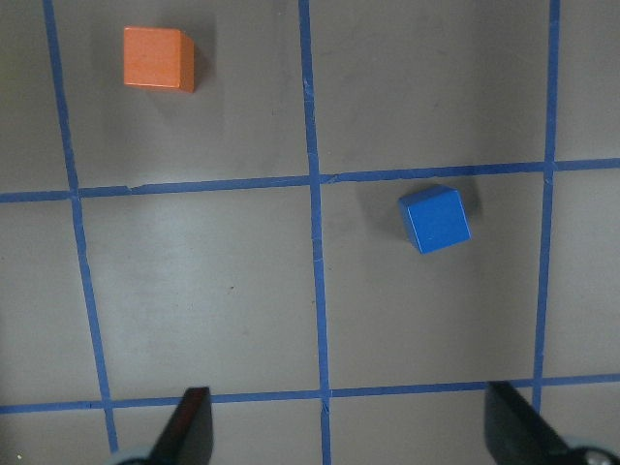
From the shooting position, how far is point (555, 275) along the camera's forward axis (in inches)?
18.77

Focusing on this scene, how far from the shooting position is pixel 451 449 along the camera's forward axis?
20.40 inches

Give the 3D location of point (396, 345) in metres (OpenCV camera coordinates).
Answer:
(0.092, 0.123, 0.493)

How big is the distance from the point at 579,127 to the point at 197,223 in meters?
0.397

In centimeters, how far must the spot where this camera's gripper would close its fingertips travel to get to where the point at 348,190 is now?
31.6

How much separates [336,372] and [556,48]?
0.397 metres

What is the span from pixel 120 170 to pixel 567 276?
0.477 meters

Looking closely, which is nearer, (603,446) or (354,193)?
(354,193)

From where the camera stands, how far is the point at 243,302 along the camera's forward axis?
1.583ft

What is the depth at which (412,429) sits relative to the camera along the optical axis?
513 millimetres

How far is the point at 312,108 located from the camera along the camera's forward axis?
443 millimetres

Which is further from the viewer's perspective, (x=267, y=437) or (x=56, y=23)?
(x=267, y=437)

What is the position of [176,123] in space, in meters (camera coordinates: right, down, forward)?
(-0.134, -0.108, 0.446)

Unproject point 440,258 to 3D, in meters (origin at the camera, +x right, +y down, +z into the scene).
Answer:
(0.135, 0.027, 0.473)

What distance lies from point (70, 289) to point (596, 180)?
55.9 cm

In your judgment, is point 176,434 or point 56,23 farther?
point 56,23

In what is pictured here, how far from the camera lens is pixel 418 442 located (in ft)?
1.694

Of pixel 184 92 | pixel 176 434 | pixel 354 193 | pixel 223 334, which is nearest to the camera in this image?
pixel 176 434

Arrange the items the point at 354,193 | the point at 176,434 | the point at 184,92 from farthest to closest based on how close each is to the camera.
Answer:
the point at 354,193 > the point at 184,92 > the point at 176,434

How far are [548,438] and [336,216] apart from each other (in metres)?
0.361

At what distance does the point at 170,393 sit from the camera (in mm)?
504

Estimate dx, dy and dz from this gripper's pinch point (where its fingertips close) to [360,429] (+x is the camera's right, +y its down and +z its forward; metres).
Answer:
(0.044, 0.167, 0.353)

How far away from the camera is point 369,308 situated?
0.484 metres

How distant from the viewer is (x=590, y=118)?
17.50 inches

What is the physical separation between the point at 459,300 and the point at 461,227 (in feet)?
0.347

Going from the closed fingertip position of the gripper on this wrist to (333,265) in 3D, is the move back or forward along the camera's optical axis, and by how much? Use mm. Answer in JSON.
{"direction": "forward", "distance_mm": 314}

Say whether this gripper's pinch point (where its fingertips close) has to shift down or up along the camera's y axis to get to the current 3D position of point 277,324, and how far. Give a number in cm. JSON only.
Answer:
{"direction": "down", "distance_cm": 4.1}
